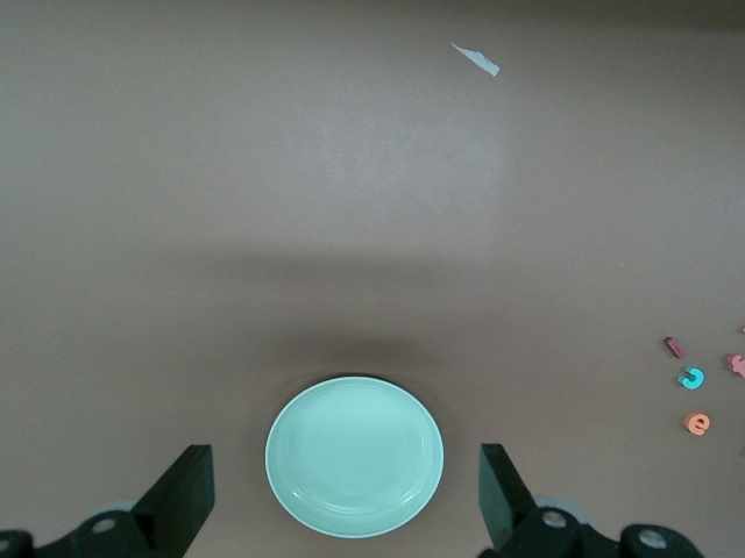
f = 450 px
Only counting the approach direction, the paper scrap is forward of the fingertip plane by 31 centimeters.
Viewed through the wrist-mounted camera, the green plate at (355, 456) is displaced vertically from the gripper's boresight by 17 centimeters down.
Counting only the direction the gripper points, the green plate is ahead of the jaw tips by 34 centimeters.
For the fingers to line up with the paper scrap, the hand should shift 11 centimeters right.
